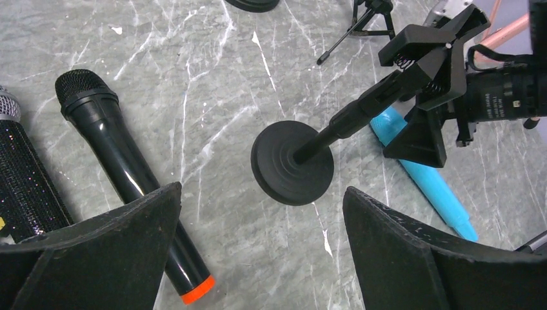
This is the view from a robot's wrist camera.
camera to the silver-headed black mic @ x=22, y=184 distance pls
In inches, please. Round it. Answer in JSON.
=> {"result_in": 9}
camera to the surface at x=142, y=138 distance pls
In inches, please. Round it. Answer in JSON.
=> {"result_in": 12}
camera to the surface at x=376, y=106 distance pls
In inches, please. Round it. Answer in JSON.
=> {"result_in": 8}
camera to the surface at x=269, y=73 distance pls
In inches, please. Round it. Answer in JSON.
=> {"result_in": 15}
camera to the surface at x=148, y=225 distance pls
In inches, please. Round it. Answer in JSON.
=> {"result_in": 4}
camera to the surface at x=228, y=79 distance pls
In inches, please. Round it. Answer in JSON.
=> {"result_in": 14}
